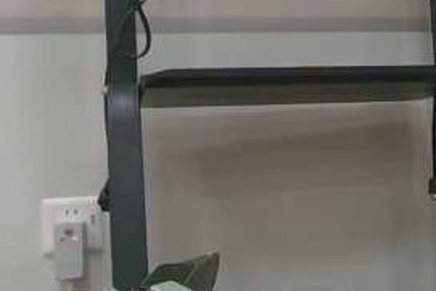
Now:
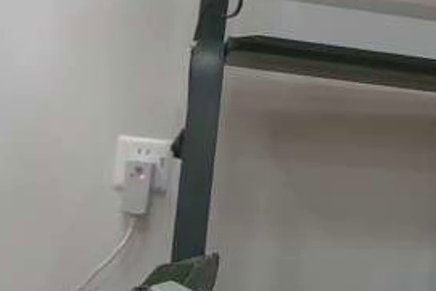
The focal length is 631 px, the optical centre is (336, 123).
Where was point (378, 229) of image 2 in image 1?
[329, 249]
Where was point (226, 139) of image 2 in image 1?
[156, 184]
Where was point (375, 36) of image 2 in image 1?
[294, 55]
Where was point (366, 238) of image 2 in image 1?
[318, 261]
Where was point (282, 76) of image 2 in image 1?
[205, 110]
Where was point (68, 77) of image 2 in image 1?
out of view
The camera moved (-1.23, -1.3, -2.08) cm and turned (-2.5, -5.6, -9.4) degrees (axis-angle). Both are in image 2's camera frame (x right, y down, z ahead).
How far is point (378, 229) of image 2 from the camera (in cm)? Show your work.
In image 1: (329, 249)
Lens distortion: small
Corrected for the turn = (329, 249) rotated by (2.5, 5.6, 9.4) degrees = (372, 223)
Parallax in x = 372 - 378 = -6 px, too small to triangulate
Estimated depth ≈ 111.6 cm
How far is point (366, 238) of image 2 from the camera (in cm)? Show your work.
In image 1: (318, 261)
Lens distortion: small
Corrected for the turn = (318, 261) rotated by (2.5, 5.6, 9.4) degrees = (359, 233)
Parallax in x = 359 - 366 = -7 px, too small to triangulate
Estimated depth ≈ 111.3 cm
